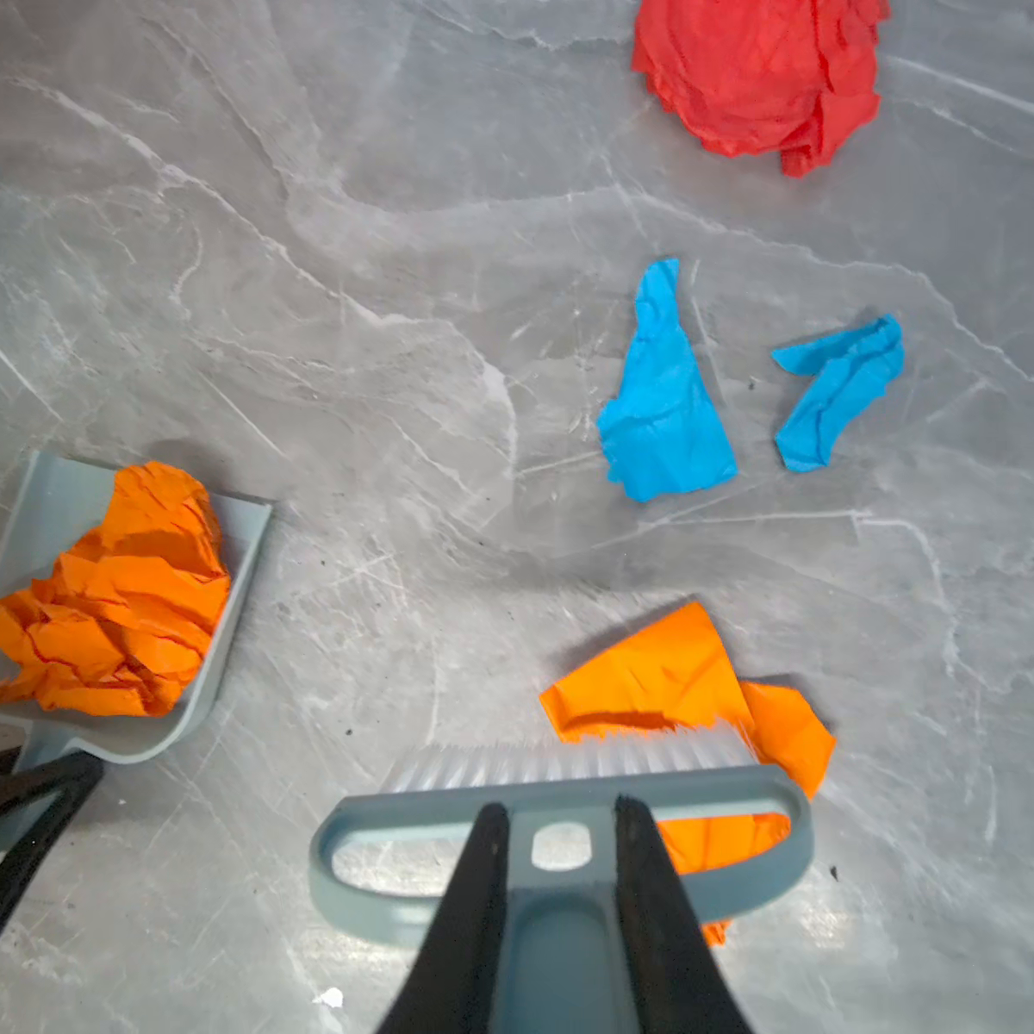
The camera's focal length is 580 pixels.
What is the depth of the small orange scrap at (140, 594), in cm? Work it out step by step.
Actual size ≈ 11.1 cm
Endpoints: (38, 702), (214, 516)
Size in pixels = √((214 - 38)² + (702 - 516)²) = 256 px
Depth = focal length · actual size / size in pixels = 580 · 11.1 / 256 = 25.1 cm
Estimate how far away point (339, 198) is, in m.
0.299
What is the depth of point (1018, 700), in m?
0.232
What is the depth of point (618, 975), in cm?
6.2
